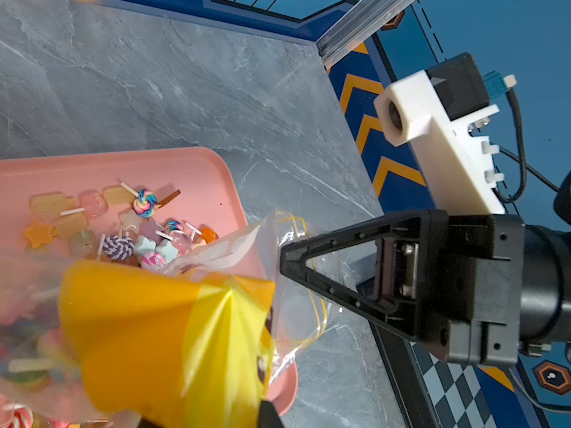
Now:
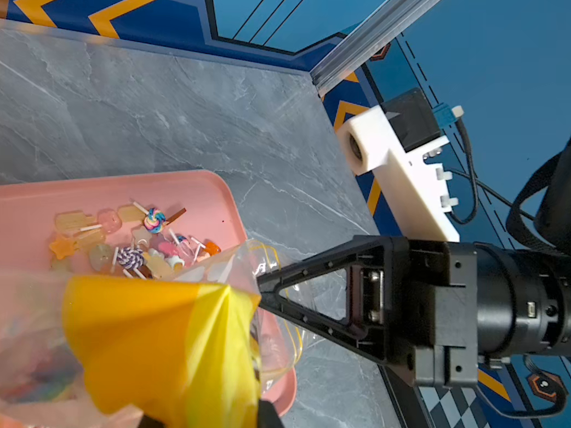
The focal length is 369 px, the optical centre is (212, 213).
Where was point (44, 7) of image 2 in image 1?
out of view
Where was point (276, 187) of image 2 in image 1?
[278, 166]
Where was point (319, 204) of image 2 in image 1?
[324, 186]
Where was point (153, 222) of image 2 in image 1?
[143, 205]
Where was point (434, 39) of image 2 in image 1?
[453, 7]
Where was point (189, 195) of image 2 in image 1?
[184, 175]
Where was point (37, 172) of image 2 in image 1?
[10, 147]
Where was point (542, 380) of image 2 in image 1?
[550, 372]
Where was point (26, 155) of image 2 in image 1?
out of view
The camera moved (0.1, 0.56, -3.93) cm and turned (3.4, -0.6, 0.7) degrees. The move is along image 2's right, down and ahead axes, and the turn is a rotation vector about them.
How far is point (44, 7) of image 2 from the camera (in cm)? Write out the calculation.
In image 1: out of view, so can't triangulate
Estimated depth ≈ 41.9 cm
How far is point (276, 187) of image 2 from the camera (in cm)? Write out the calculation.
In image 1: (278, 166)
Lens distortion: small
Corrected for the turn = (278, 166) rotated by (-3.4, 0.6, -0.7) degrees = (281, 187)
Parallax in x = 281 - 276 = 5 px, too small to triangulate
Estimated depth ≈ 53.7 cm
